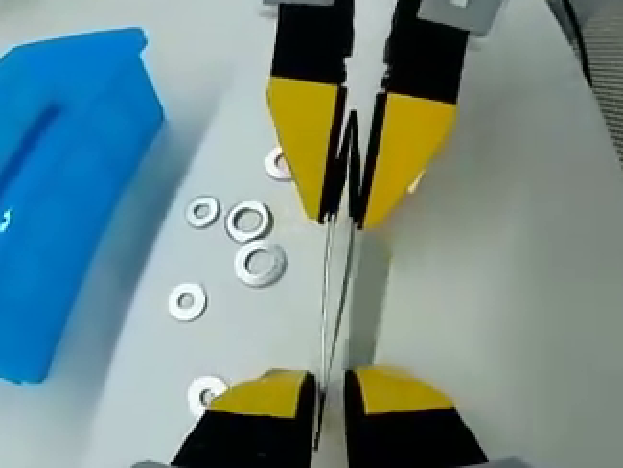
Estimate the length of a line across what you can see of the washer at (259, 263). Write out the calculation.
Physical span ≈ 1.9 cm
Edge pixels: (234, 263), (284, 263)
Span in pixels = 284 - 234 = 50 px
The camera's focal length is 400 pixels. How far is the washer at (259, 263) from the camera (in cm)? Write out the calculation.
Depth = focal length × physical span / span in pixels = 400 × 1.9 / 50 = 15.2 cm
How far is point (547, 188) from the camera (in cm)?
15.9
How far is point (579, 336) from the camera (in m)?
0.120
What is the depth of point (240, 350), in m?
0.131
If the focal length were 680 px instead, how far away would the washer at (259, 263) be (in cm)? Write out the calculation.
Depth = focal length × physical span / span in pixels = 680 × 1.9 / 50 = 25.8 cm
